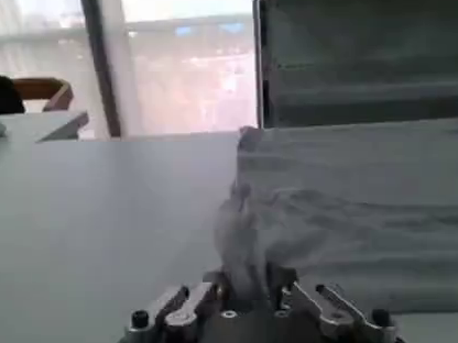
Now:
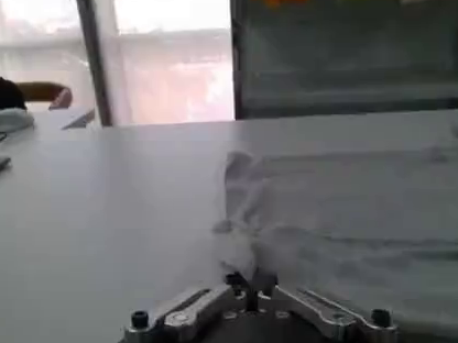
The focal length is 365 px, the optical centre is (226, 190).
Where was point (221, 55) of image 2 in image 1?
[244, 46]
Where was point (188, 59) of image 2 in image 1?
[204, 50]
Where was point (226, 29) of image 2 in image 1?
[249, 13]
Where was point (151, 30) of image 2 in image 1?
[162, 16]
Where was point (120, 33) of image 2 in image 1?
[127, 20]
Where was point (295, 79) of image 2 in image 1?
[330, 71]
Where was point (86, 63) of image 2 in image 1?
[90, 55]
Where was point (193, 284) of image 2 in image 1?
out of view
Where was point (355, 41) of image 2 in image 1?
[400, 24]
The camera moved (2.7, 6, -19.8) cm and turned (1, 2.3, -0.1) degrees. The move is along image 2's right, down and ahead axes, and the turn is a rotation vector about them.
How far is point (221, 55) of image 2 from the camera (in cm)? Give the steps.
In image 1: (244, 46)
Lens distortion: small
With the camera's turn undone = (244, 46) rotated by (-1, -2.3, 0.1) degrees = (230, 53)
Disparity in x = 230 - 221 = 9 px, too small to triangulate
Depth by eye ≈ 172.2 cm
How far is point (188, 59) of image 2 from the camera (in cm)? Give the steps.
In image 1: (204, 50)
Lens distortion: small
With the camera's turn undone = (204, 50) rotated by (-1, -2.3, 0.1) degrees = (190, 57)
Disparity in x = 190 - 188 = 2 px, too small to triangulate
Depth by eye ≈ 174.9 cm
